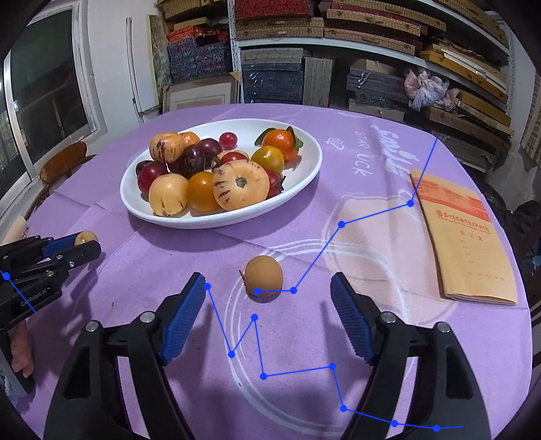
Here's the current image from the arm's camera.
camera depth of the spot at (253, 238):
7 in
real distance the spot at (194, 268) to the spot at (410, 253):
8 in
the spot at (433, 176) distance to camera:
10 in
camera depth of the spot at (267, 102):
47 in
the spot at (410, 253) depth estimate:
6 in
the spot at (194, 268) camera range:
6 in
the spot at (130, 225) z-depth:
8 in
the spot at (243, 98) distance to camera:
47 in
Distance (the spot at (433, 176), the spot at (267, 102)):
48 in
